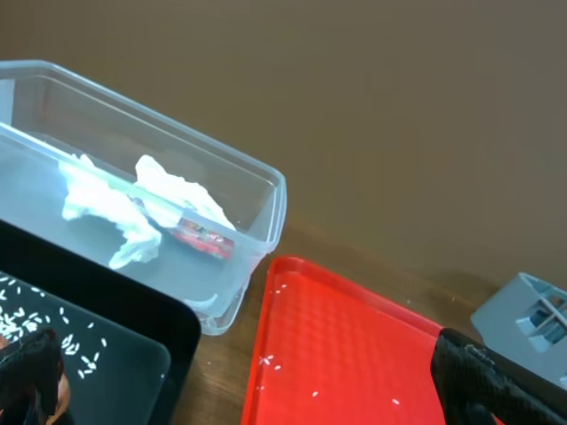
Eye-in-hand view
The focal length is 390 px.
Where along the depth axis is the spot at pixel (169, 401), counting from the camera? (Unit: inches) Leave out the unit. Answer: 9.6
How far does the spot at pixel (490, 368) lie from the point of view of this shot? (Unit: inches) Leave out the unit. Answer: 3.0
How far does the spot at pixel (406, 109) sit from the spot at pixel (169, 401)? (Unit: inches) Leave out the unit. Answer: 19.4
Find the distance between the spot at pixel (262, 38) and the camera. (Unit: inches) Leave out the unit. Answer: 21.1
